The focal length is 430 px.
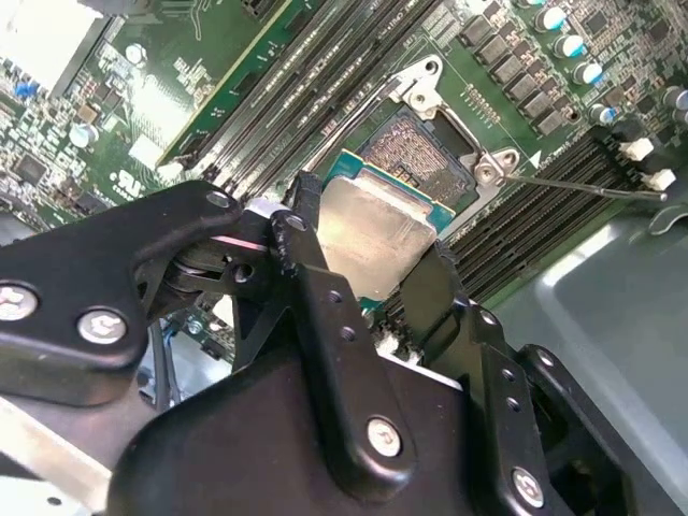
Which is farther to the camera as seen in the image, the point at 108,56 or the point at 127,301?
the point at 108,56

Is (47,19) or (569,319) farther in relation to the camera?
(569,319)

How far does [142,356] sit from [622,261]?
212 millimetres

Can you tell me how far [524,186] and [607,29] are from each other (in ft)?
0.232

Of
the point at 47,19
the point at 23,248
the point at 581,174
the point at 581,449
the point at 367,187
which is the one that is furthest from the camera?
the point at 581,174

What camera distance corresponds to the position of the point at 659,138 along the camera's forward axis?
0.194 m

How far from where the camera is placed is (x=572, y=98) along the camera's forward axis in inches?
7.32

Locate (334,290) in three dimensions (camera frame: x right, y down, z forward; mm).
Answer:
(-1, 7, 88)

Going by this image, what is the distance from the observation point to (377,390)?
69mm

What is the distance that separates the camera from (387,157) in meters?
0.194

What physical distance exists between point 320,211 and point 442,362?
0.060 m

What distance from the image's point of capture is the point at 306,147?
0.194 meters

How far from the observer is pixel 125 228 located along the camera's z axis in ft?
0.259

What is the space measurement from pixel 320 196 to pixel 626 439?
0.134 metres

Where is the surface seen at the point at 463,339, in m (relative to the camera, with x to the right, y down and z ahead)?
(0.031, 0.021, 0.109)

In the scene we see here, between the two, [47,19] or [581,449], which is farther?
[47,19]

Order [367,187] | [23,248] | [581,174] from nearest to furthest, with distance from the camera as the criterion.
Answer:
[23,248] < [367,187] < [581,174]

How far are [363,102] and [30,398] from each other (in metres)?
0.164

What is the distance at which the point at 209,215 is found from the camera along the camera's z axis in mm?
96

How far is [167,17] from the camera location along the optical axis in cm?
17.1

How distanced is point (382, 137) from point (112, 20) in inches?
4.76

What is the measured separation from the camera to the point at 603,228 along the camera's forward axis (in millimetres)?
215

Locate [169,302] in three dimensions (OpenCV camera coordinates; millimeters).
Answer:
(-39, 10, 95)
